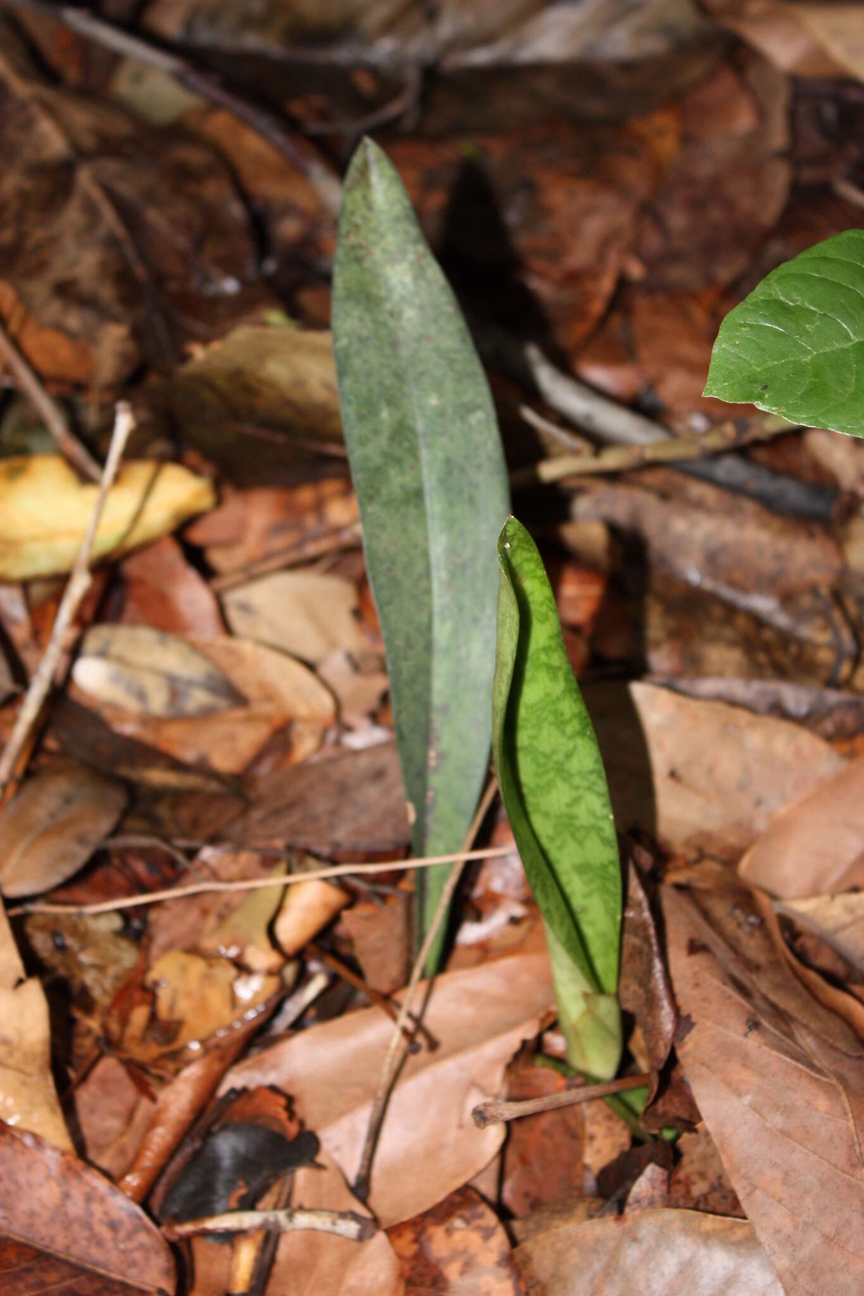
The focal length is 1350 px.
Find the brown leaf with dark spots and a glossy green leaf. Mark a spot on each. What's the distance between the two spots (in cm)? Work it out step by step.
Brown leaf with dark spots: at (644, 976), depth ≈ 24.6 cm
Glossy green leaf: at (417, 497), depth ≈ 26.6 cm
Gap in the image plane ≈ 9.8 cm
Depth gap = 26.6 - 24.6 = 2.0 cm
Straight-line distance = √(gap in the image plane² + depth gap²) = √(9.8² + 2.0²) = 10.0 cm
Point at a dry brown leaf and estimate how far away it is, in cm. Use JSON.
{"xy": [423, 1086], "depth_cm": 26.0}
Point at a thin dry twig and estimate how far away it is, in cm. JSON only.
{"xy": [407, 1000], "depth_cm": 26.1}
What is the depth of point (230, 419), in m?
0.35
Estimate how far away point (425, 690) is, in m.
0.27
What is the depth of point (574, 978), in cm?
24.8
